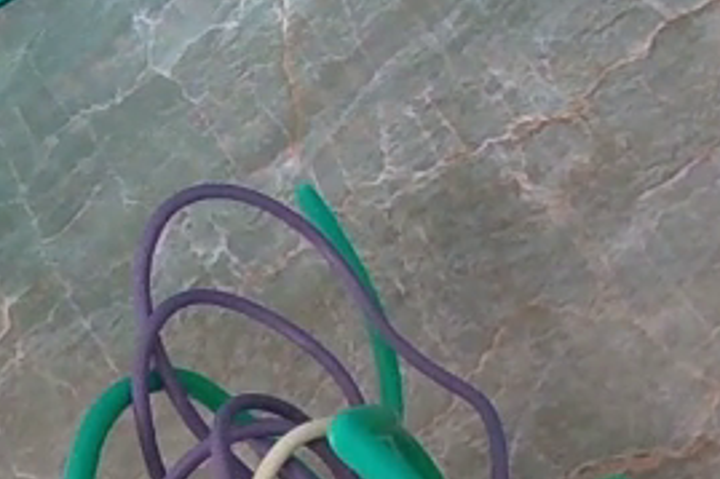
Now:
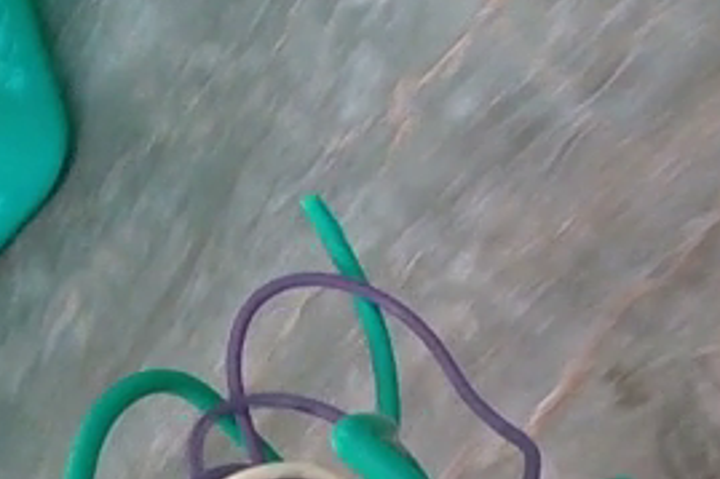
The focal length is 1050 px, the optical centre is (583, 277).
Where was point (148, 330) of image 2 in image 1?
[396, 24]
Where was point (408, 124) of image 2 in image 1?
out of view
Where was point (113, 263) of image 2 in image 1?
out of view
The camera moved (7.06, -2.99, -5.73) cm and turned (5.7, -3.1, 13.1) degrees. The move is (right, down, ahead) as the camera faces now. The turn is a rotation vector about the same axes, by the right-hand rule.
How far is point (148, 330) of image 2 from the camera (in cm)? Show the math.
Match in image 1: (396, 24)
Lens distortion: small
Corrected for the turn = (396, 24) rotated by (-5.7, 3.1, -13.1) degrees = (417, 174)
Shift in x = 417 - 148 = 269 px
Pixels from centre = 417 - 583 = -166 px
Depth = (focal length × move right - pixels from centre × move ahead) / shift = (1050 × 7.06 - (-166) × (-5.73)) / 269 = (7413 - 951.18) / 269 = 6461.82 / 269 = 24.0 cm
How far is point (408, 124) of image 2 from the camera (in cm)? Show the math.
Match in image 1: out of view, so can't triangulate
Estimated depth ≈ 20.5 cm
